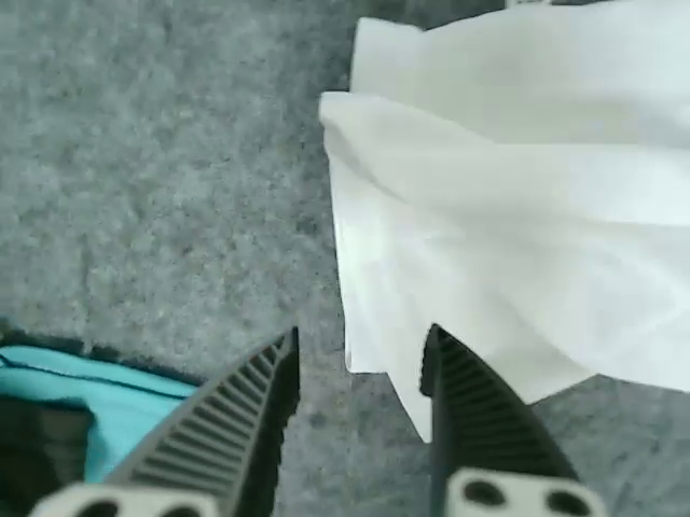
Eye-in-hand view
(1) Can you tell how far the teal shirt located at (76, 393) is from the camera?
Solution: Depth: 7.6 in.
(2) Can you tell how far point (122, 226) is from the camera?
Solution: Depth: 6.9 in.
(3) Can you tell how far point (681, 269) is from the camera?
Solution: Depth: 7.4 in.
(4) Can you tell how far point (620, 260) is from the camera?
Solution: Depth: 7.4 in.
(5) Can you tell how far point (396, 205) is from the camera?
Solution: Depth: 7.0 in.
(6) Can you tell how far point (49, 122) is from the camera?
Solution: Depth: 6.4 in.
